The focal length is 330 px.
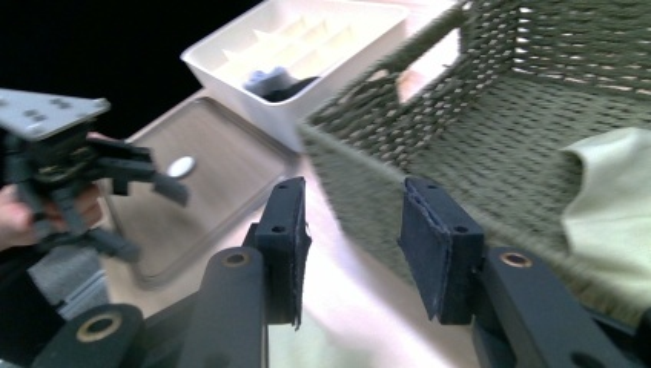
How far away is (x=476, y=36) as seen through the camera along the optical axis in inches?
11.27

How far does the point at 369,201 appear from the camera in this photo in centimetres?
19.8

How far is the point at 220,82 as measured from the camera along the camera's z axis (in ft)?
1.326

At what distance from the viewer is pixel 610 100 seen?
0.944 ft

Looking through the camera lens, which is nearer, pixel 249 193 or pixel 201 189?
pixel 249 193

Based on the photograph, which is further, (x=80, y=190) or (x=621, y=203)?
(x=80, y=190)

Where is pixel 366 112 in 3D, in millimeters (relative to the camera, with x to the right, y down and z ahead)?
(30, -50, 240)

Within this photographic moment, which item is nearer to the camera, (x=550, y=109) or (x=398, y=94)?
(x=398, y=94)

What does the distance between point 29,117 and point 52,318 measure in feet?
1.059

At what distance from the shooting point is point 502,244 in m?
0.110

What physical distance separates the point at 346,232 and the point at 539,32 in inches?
10.22

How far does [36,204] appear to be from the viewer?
25.9 centimetres

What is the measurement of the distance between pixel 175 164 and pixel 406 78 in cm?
31.3

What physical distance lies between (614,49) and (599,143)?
0.114m

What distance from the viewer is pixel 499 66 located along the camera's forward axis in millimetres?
335

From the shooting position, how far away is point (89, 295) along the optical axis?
4.107 feet

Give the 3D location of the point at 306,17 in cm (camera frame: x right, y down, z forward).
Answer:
(-2.9, -25.7, 51.7)
